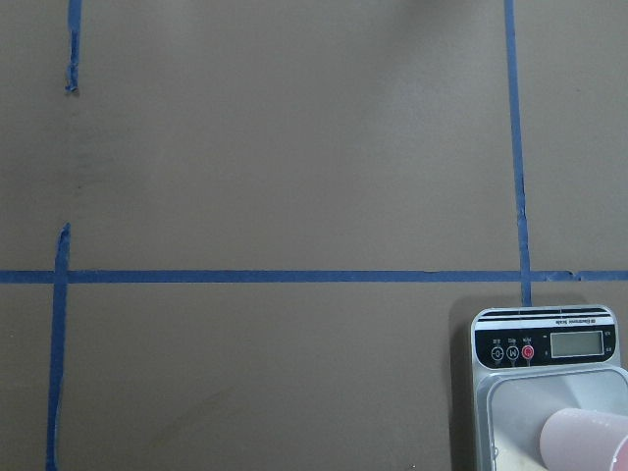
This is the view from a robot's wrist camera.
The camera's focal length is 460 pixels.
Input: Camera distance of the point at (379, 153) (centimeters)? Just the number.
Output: 41.0
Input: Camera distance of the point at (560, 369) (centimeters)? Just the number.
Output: 40.0
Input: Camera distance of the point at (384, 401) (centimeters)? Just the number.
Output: 38.9
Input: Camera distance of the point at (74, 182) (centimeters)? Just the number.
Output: 35.9
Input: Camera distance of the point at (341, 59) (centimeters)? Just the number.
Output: 41.2
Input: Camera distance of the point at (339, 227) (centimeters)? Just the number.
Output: 39.7
